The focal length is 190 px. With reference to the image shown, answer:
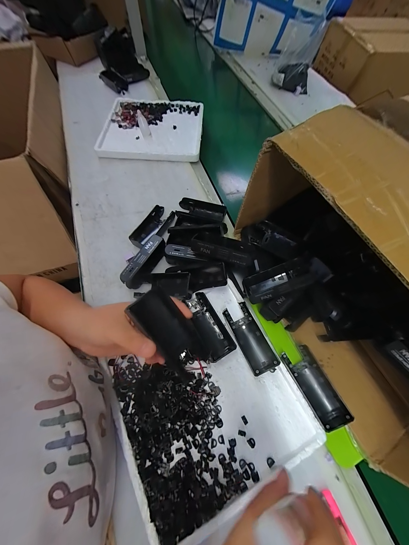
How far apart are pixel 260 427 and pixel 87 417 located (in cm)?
22.6

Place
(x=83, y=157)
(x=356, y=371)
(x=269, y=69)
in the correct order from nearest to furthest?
(x=356, y=371) → (x=83, y=157) → (x=269, y=69)

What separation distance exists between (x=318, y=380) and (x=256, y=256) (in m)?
0.218

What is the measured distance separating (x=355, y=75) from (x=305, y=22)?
45.0 cm

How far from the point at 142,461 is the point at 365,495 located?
30.4cm

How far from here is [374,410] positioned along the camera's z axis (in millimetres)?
288

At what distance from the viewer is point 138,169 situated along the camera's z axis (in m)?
0.490

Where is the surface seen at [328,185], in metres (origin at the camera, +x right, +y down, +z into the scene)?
(0.122, -0.086, 0.189)

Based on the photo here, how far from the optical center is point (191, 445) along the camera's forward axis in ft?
0.855

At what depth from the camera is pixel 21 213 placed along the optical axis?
1.397ft

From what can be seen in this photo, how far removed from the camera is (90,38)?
2.119ft

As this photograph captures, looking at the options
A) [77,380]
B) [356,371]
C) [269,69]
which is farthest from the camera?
[269,69]

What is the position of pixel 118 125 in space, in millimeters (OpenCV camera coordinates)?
(-249, -425, 552)

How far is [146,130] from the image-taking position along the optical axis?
1.750 ft

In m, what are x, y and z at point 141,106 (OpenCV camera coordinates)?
(-0.190, -0.500, 0.573)

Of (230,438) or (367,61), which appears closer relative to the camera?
(230,438)

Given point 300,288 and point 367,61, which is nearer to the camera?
point 300,288

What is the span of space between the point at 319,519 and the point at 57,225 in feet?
1.997

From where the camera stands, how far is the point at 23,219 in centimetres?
43.4

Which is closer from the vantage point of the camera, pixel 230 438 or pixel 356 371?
pixel 230 438

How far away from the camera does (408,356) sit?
0.917 feet

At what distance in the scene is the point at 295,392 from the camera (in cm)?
28.5

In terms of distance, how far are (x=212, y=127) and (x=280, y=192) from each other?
3.871 ft
